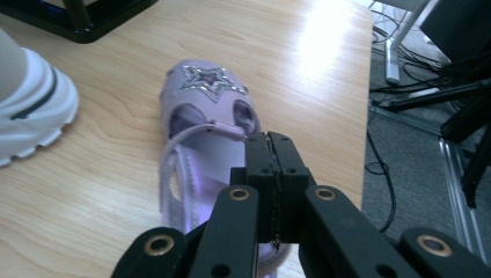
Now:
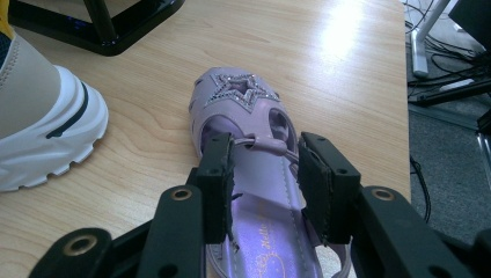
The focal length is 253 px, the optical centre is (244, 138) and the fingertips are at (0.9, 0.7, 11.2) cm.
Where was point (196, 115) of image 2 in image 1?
[165, 103]
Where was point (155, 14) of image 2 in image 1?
[132, 5]
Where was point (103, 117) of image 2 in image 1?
[73, 103]
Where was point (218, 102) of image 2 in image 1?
[186, 92]
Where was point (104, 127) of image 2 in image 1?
[73, 113]
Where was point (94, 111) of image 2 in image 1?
[63, 96]
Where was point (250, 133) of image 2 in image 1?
[212, 119]
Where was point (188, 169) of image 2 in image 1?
[157, 156]
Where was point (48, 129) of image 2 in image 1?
[12, 110]
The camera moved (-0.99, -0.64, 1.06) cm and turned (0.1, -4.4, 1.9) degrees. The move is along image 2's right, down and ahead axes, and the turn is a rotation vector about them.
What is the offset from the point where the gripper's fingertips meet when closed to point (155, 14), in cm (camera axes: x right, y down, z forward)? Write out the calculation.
In image 1: (132, 5)
Lens distortion: small
With the camera's turn undone = (132, 5) rotated by (-0.1, 4.4, -1.9) degrees = (150, 13)
Parallax in x = 150 - 155 = -5 px, too small to triangulate
Depth by eye ≈ 29.2 cm
Right of the camera ≈ -10.4 cm
Down from the camera ≈ -14.5 cm
From the fingertips = (right, down, depth) - fingertips = (-10.4, -14.5, 29.2) - (0.9, 0.7, 11.2) = (-11.3, -15.2, 18.0) cm
Between the fingers? no
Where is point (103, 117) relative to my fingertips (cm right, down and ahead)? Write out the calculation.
In image 1: (73, 103)
Lens distortion: small
With the camera's turn undone = (73, 103) rotated by (-0.1, 4.4, -1.9) degrees = (99, 110)
Parallax in y = 110 - 117 = -7 px, too small to triangulate
Depth by eye ≈ 18.2 cm
Right of the camera ≈ -10.3 cm
Down from the camera ≈ -1.5 cm
From the fingertips = (right, down, depth) - fingertips = (-10.3, -1.5, 18.2) - (0.9, 0.7, 11.2) = (-11.2, -2.2, 7.0) cm
Between the fingers? no
